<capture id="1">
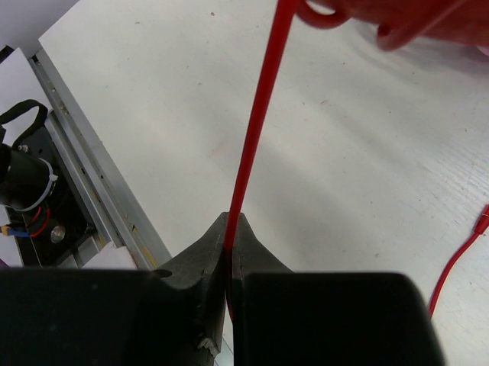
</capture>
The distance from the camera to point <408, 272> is 21.4cm.
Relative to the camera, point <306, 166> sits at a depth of 26.5cm.
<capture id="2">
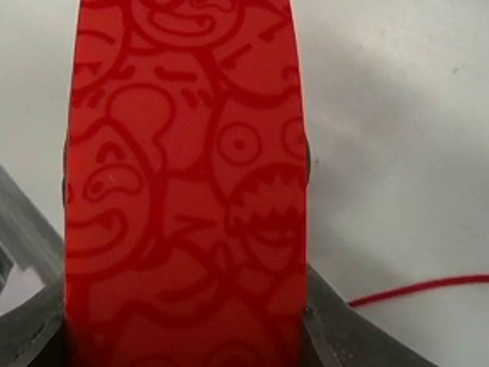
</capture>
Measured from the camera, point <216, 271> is 9.9cm away.
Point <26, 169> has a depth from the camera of 45.6cm.
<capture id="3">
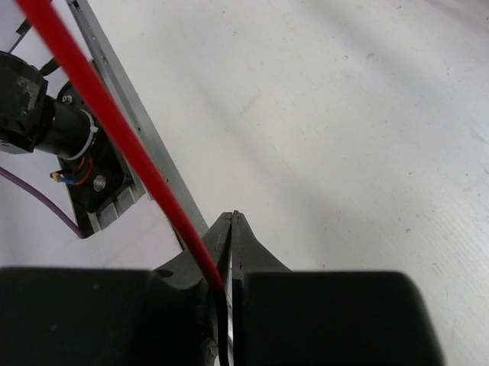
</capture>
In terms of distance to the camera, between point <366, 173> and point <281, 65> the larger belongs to point <281, 65>.
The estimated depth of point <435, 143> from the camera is 21.4cm.
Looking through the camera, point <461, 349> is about 18.6cm away.
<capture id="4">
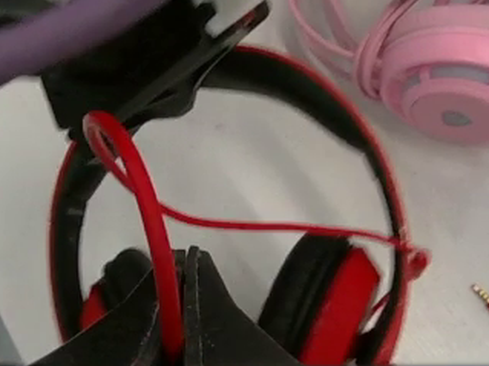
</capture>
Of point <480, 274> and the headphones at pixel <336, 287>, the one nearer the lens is the headphones at pixel <336, 287>.
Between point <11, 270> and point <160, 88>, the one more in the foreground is point <160, 88>.
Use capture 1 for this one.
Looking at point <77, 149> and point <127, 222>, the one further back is point <77, 149>.
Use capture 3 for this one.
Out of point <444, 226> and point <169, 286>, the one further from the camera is point <444, 226>.
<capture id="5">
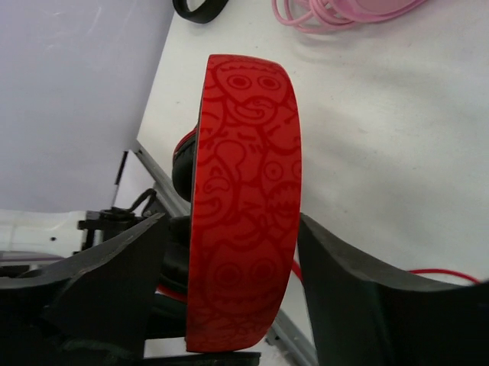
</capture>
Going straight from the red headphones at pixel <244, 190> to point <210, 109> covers 3.2cm.
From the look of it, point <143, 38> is 67.2cm from the camera.
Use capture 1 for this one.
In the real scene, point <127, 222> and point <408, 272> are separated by 26.1cm, point to point.
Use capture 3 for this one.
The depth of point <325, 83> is 26.0cm.
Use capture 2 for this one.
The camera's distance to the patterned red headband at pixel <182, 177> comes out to 10.1cm.
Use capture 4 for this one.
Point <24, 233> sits 43.0cm from the camera.
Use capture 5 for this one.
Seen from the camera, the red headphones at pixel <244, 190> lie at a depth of 10.2cm.
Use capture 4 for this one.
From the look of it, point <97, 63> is 22.1cm from the camera.
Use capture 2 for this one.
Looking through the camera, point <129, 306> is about 9.6cm away.
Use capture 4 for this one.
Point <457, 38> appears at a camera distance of 32.7cm.
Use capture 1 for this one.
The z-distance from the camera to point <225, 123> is 31.0cm.
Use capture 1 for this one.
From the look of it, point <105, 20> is 44.7cm from the camera.
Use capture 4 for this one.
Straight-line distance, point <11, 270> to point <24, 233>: 2.8cm.
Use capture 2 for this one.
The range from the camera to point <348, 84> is 29.7cm.
